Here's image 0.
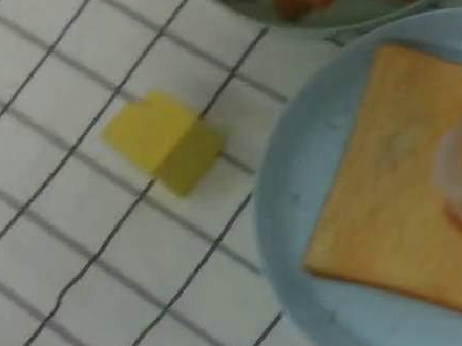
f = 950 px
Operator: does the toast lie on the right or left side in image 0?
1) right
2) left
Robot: 1) right
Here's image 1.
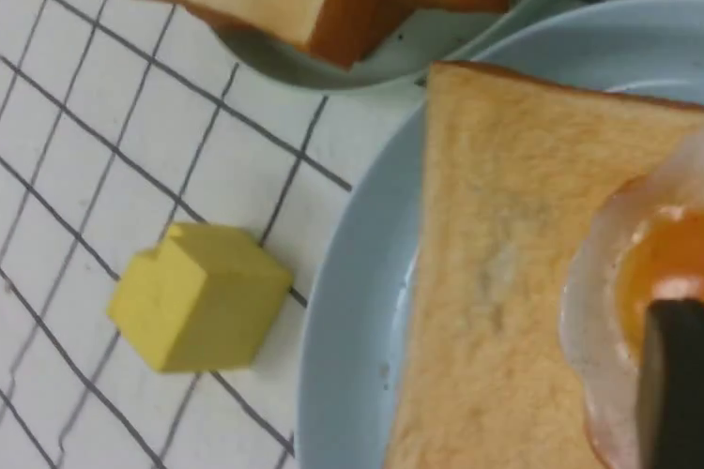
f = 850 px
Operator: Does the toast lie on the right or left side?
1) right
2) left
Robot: 1) right
